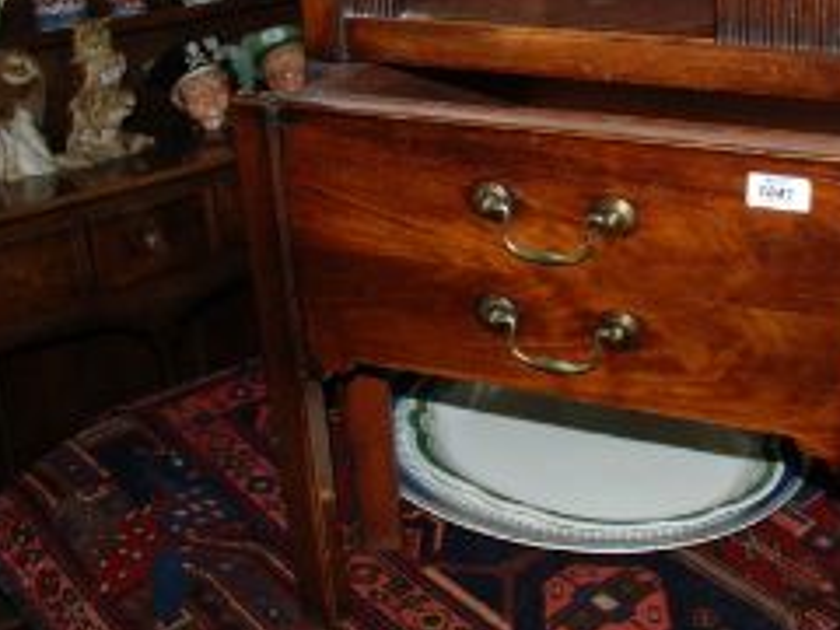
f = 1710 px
Q: the porcelain figurine at (99, 103) vs the decorative plate at (582, 470), which is further away
A: the porcelain figurine
Q: how far between the porcelain figurine at (99, 103) and the decorative plate at (582, 470)
Roughly is fine.
A: 1.1 metres
Q: What's the depth to the spot at (491, 260)? Roughly is fine.
A: 1.4 metres
Q: what depth is the spot at (134, 218) at
Roughly is fine.
A: 2.4 metres
Q: distance from camera to the spot at (229, 453)? Roughly is fine.
A: 1.7 metres
Q: The spot at (411, 575) is how far from the camera? Roughly is fine.
A: 1.5 metres
